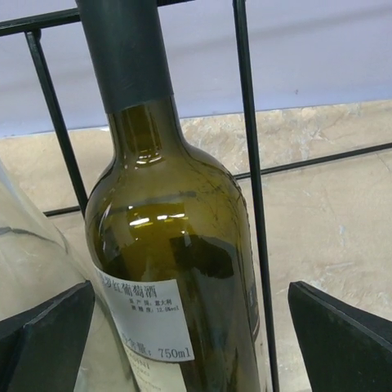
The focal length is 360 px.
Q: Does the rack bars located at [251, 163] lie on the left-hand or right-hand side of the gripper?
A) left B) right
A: B)
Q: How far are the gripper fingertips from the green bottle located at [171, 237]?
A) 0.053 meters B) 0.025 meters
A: B)
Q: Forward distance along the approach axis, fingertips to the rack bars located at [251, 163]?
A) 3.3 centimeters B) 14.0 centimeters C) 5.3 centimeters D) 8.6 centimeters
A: C)
